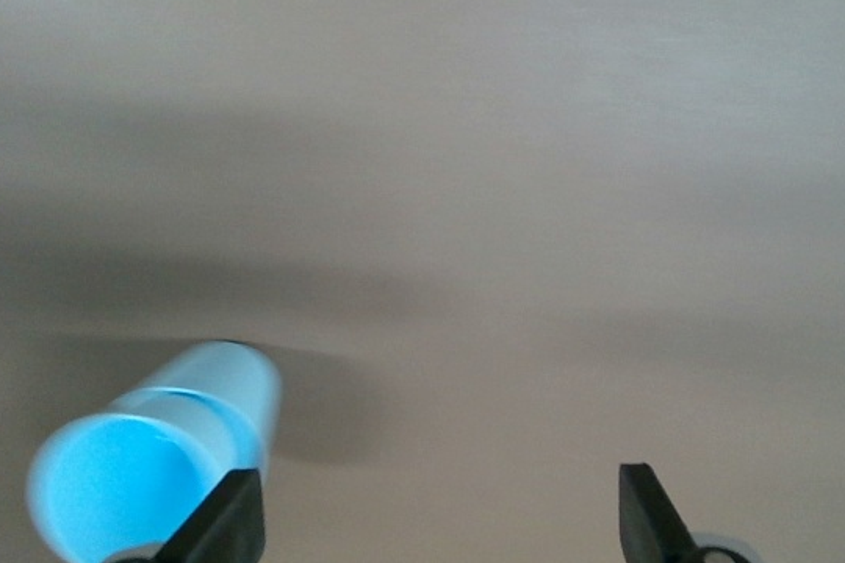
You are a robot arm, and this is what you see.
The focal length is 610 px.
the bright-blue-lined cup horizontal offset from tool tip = left: 16.0 centimetres
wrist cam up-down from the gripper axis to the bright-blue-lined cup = down: 5.9 centimetres
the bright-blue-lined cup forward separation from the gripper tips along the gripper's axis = 11.7 centimetres
